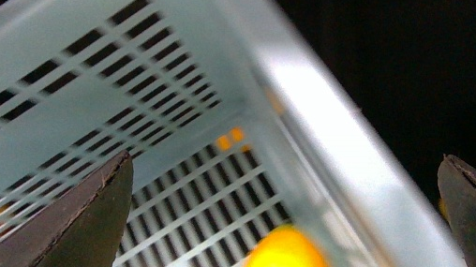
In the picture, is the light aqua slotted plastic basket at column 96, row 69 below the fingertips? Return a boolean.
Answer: False.
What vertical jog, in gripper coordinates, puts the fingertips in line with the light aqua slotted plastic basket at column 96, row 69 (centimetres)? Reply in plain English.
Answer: Go 3.2 cm down.
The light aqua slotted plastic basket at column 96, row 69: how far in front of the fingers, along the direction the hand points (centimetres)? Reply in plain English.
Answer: 11.5 cm more.
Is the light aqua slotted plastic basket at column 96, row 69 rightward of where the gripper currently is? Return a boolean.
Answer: false
